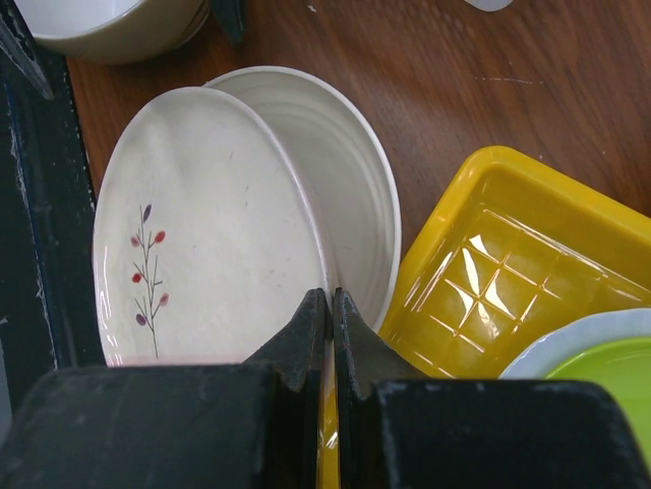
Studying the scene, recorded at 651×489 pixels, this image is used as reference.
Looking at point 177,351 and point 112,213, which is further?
point 112,213

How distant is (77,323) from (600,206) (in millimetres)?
372

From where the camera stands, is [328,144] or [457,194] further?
[328,144]

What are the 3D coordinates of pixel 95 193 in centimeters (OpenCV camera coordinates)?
(-20.4, -4.9, 33.8)

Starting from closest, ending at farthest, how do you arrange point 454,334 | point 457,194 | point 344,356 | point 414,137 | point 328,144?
point 344,356
point 457,194
point 328,144
point 454,334
point 414,137

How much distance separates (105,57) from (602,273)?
0.359 meters

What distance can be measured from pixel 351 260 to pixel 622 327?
145mm

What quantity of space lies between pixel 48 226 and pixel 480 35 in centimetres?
37.9

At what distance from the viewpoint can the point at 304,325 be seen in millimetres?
105

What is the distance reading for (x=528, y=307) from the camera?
0.824ft

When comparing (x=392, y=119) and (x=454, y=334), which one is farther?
(x=392, y=119)

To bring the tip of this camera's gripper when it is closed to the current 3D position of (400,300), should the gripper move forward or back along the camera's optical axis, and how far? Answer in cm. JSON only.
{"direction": "forward", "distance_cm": 6.2}

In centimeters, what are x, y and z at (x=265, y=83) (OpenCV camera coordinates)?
(-3.9, -9.7, 23.1)

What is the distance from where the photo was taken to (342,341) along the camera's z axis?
9.3 centimetres

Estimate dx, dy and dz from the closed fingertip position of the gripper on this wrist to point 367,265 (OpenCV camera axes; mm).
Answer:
(20, -10, 70)

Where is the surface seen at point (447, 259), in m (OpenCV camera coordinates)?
(0.075, 0.006, 0.264)

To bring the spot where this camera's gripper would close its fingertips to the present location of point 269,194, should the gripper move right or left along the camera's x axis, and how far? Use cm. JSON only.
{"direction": "left", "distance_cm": 2.6}

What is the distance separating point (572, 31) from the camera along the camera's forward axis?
10.50 inches

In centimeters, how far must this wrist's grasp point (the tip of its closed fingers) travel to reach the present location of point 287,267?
2.7

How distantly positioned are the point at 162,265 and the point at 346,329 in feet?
0.516

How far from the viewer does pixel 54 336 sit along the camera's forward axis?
324mm

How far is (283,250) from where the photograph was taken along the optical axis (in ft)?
0.551

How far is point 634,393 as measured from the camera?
0.651 ft

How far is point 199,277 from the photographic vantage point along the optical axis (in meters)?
0.205

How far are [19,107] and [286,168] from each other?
34.7 cm

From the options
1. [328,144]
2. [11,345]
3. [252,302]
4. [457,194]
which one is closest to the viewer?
[252,302]

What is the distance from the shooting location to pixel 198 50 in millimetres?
332
